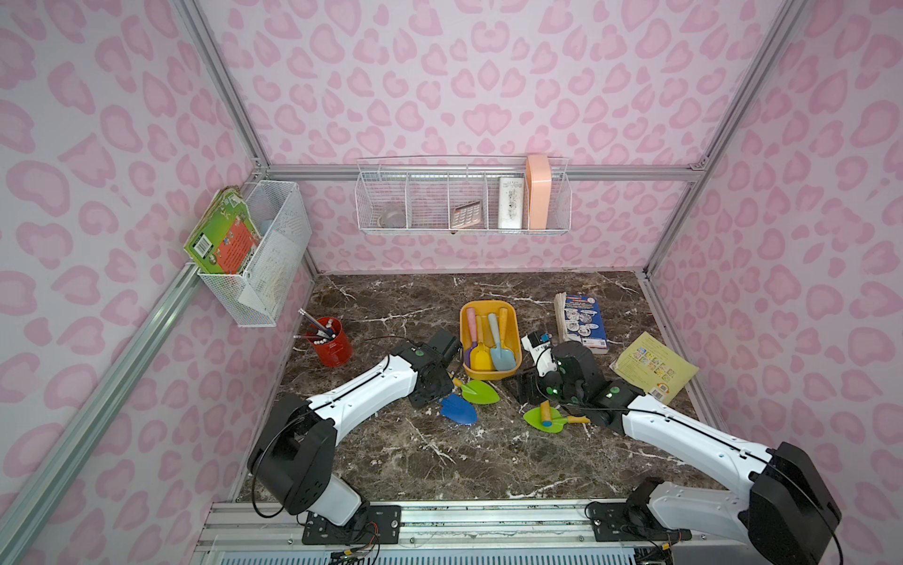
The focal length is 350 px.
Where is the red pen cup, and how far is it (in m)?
(326, 334), 0.971 m
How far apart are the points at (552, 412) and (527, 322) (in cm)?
28.9
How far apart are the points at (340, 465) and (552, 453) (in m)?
0.51
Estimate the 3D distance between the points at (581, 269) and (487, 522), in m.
0.86
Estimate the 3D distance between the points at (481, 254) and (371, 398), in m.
0.80
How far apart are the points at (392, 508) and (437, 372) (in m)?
0.36
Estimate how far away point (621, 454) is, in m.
0.84
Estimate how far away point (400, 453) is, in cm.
85.1
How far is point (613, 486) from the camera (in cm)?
79.9
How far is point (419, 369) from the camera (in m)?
0.60
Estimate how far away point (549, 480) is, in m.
0.81
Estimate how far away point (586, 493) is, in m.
0.79
